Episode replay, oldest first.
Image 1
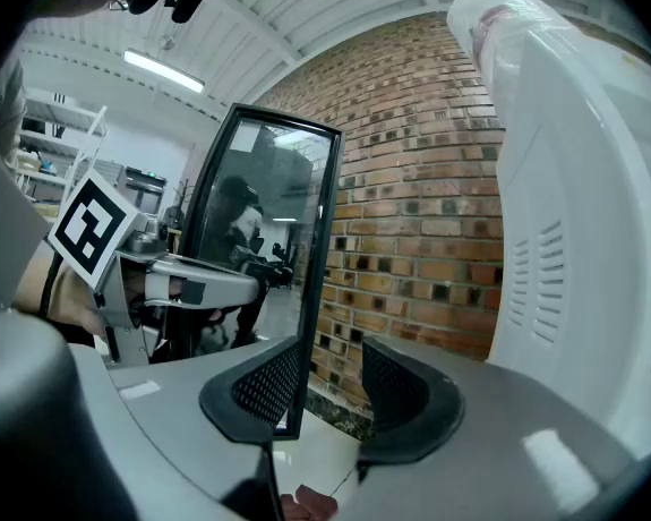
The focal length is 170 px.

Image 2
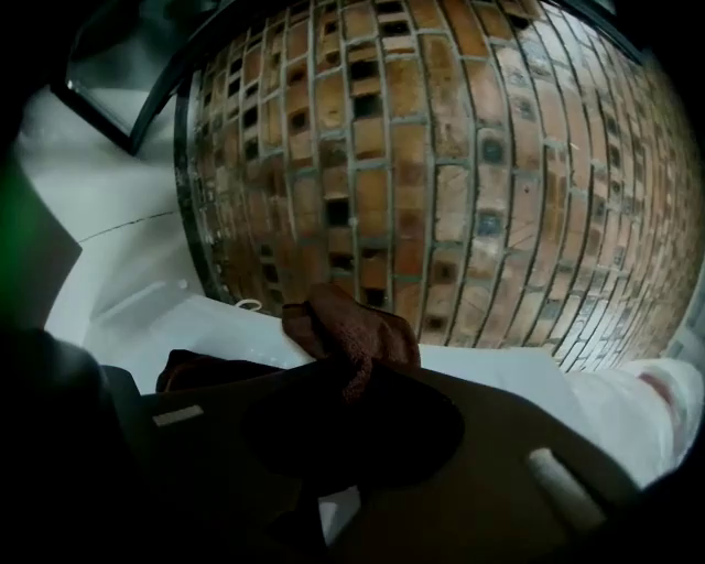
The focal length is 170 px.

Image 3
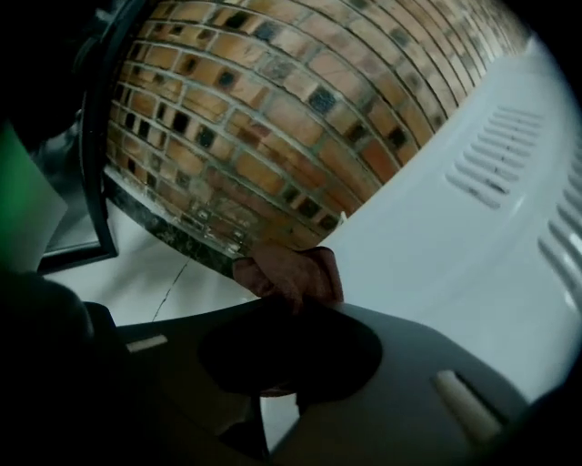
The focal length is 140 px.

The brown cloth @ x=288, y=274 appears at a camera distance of 11 cm.
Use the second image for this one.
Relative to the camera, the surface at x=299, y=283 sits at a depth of 35 cm.
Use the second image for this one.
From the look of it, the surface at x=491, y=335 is 27 cm from the camera.
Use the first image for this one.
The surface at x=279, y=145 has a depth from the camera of 44 cm.
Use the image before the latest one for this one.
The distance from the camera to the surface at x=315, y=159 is 24 cm.
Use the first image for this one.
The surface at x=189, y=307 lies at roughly 12 cm from the camera.
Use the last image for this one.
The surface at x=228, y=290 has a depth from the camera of 43 cm.
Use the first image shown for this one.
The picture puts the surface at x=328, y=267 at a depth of 62 cm.
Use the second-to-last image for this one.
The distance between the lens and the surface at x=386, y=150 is 20 cm.
